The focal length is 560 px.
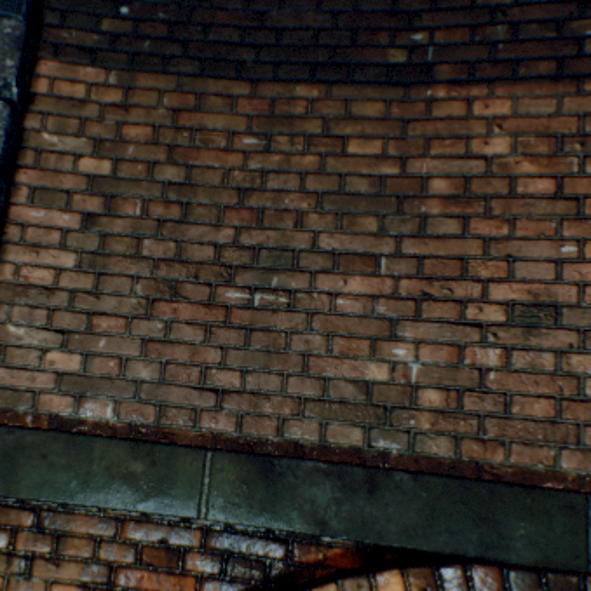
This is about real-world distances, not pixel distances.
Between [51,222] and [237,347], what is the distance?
1.02m

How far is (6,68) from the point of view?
2363 mm

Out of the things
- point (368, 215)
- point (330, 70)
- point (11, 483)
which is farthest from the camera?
point (330, 70)

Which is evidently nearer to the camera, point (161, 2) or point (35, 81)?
point (35, 81)

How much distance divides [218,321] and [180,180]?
0.69m

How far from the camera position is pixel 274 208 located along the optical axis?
8.34 feet

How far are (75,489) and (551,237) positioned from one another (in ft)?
7.13

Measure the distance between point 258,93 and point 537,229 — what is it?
1.37 meters

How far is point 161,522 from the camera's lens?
2188 millimetres

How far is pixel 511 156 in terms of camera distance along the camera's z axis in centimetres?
254

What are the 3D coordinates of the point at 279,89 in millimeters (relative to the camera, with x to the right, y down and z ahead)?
(-92, -955, 2688)

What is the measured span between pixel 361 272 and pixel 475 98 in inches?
36.5

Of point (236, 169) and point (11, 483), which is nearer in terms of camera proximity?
point (11, 483)

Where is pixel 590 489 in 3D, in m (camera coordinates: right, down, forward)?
(1.07, 0.72, 2.17)

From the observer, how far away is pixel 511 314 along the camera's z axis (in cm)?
237

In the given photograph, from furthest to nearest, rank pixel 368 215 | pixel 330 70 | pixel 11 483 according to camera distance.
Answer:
pixel 330 70, pixel 368 215, pixel 11 483

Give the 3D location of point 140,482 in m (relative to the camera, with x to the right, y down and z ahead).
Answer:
(-0.62, 0.75, 2.12)

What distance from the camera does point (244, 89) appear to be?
269 cm

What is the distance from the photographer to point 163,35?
2722 millimetres

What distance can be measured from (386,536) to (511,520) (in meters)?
0.45

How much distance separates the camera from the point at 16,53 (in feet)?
7.84

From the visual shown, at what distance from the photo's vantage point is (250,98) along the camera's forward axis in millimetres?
2678

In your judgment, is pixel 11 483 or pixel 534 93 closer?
pixel 11 483
